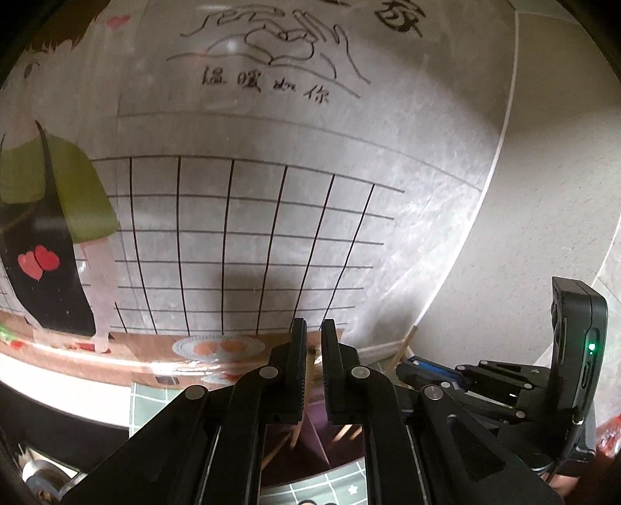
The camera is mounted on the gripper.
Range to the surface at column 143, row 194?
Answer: about 144 mm
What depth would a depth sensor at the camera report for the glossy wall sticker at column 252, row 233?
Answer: about 196 mm
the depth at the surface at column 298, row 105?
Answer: about 146 mm
